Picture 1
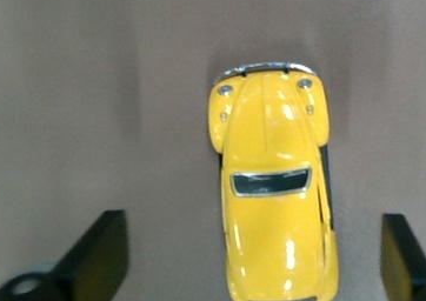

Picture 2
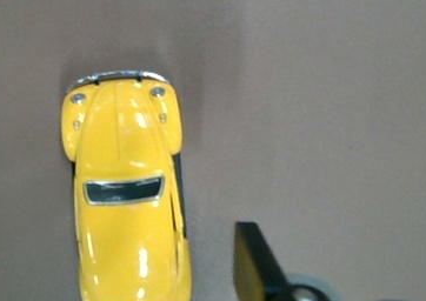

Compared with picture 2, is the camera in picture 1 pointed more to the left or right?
Left

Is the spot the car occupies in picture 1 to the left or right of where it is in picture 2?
Right

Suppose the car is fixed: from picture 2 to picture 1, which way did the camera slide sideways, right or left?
Left

